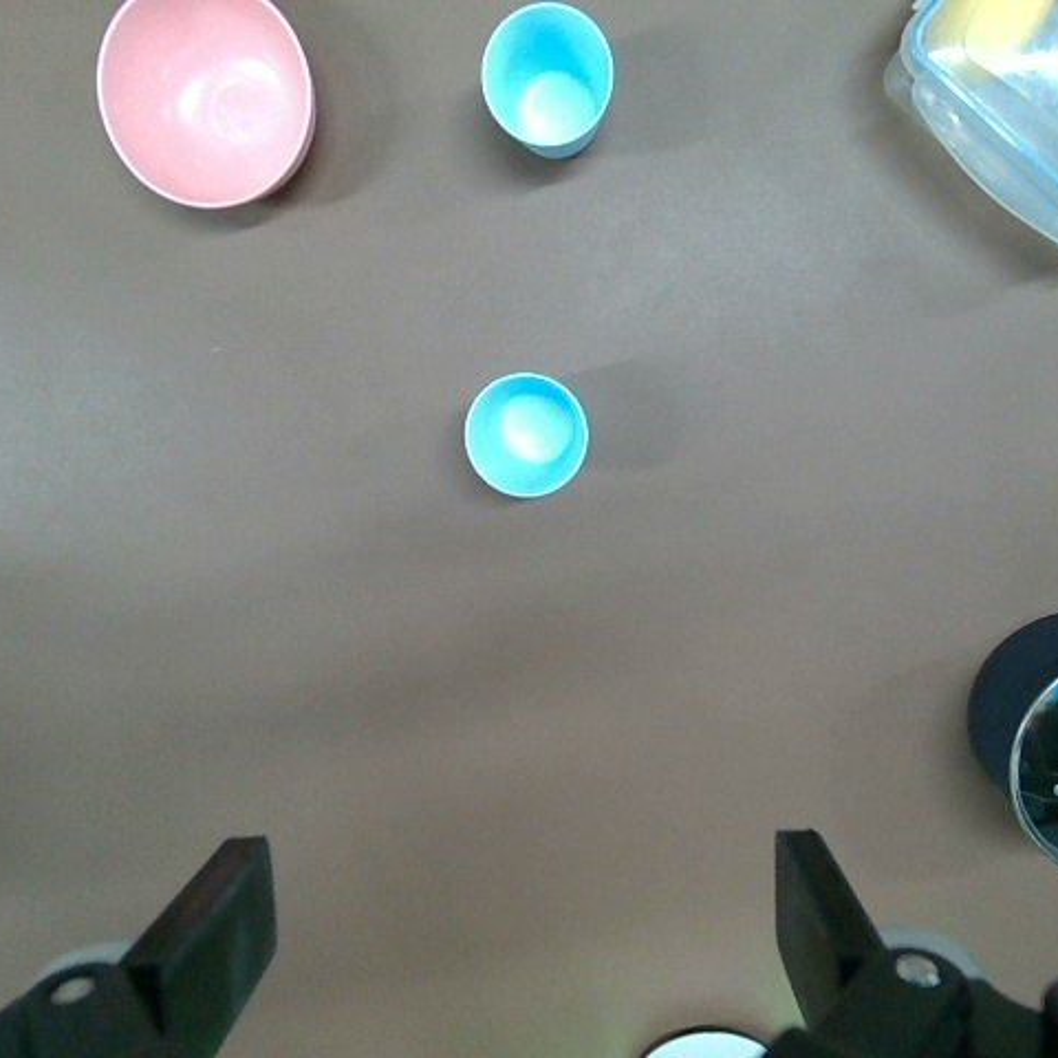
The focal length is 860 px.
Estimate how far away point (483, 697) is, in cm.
65.4
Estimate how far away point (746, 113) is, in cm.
56.3
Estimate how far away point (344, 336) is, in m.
0.603
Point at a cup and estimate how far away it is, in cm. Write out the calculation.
Location: (547, 60)
Endpoints: (481, 80), (611, 80)
Span in the image = 611 − 481 = 130 px
True span ≈ 8.1 cm
Distance = focal length × true span ÷ span in the image = 860 × 8.1 ÷ 130 = 53.6 cm
